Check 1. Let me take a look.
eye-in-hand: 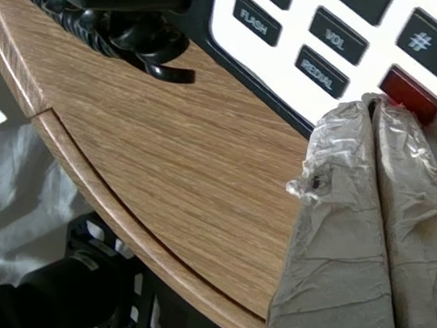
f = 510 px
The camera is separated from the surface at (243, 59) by 135 millimeters.
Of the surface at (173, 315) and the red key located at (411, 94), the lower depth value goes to the red key located at (411, 94).
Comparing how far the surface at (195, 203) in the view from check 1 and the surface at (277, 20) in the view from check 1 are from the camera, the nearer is the surface at (277, 20) in the view from check 1.
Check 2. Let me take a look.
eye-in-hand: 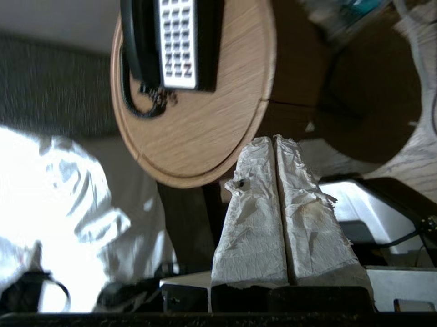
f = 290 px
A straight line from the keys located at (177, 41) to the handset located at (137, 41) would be 68 millimeters long.
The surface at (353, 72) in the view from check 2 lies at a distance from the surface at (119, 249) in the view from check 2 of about 875 millimeters.
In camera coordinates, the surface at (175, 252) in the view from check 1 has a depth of 276 millimeters.
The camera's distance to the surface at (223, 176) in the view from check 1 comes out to 219 millimeters.
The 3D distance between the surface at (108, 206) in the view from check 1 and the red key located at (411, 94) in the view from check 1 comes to 223 millimeters.
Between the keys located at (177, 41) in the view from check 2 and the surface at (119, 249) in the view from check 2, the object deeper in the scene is the surface at (119, 249) in the view from check 2.
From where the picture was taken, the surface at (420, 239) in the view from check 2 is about 580 millimeters away.
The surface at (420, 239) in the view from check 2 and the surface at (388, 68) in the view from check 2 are 478 millimeters apart.
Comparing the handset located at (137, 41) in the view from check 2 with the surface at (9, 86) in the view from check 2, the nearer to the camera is the handset located at (137, 41) in the view from check 2.
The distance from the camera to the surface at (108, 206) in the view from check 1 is 297 millimeters.
